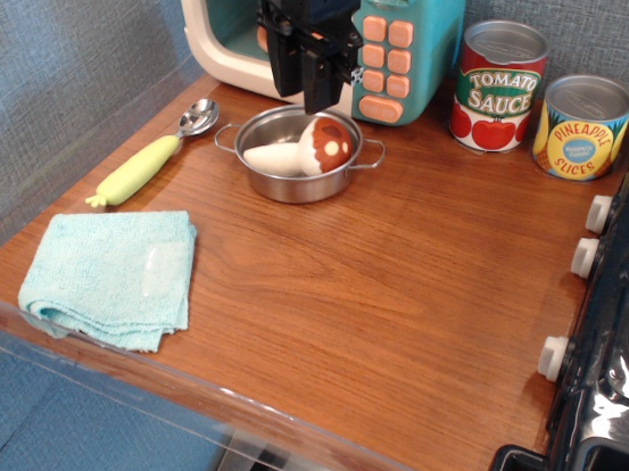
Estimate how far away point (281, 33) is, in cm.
46.2
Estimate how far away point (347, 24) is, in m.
0.436
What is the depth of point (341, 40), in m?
0.422
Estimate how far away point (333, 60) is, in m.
0.440
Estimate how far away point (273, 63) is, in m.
0.479
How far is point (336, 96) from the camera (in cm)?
48.0
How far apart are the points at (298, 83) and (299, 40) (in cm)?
4.5
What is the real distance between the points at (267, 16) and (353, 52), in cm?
8.7
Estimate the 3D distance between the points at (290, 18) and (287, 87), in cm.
6.2
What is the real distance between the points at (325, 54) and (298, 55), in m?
0.051
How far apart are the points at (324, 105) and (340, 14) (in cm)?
6.2
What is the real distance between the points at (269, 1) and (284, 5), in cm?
2.3
